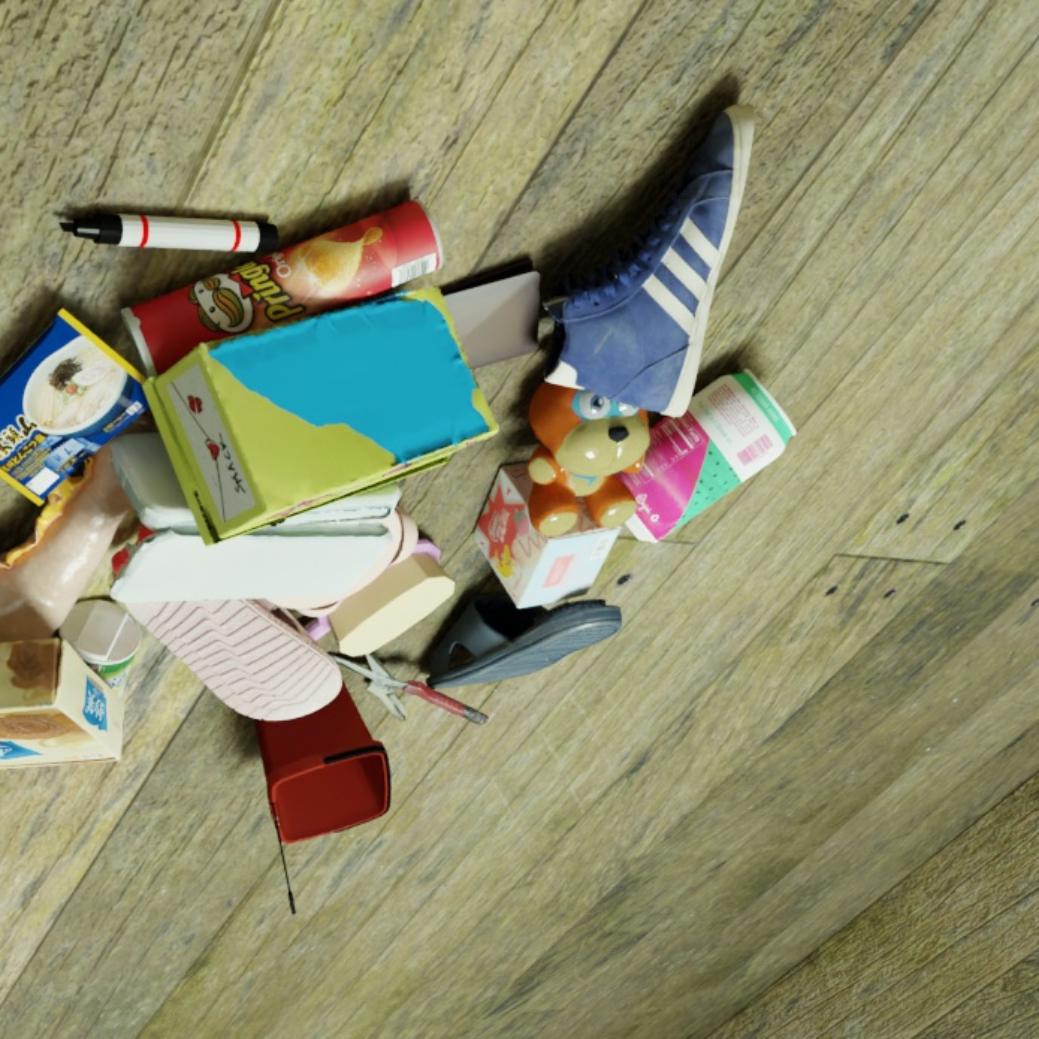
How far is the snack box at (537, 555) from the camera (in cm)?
123.2
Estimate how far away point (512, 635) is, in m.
1.30
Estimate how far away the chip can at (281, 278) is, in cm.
92.3
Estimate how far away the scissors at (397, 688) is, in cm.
139.2
